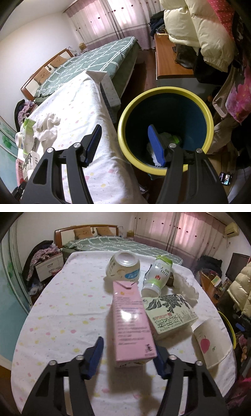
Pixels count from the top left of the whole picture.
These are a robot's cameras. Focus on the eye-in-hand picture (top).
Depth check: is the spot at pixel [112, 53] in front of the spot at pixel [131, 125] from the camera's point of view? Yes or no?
No.
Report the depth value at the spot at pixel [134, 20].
The spot at pixel [134, 20] sits about 190.1 cm away.
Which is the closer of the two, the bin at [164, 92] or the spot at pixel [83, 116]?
the spot at pixel [83, 116]
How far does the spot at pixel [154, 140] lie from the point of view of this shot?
It's roughly 8.9 cm from the lens.
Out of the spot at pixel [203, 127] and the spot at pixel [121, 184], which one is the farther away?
That would be the spot at pixel [203, 127].
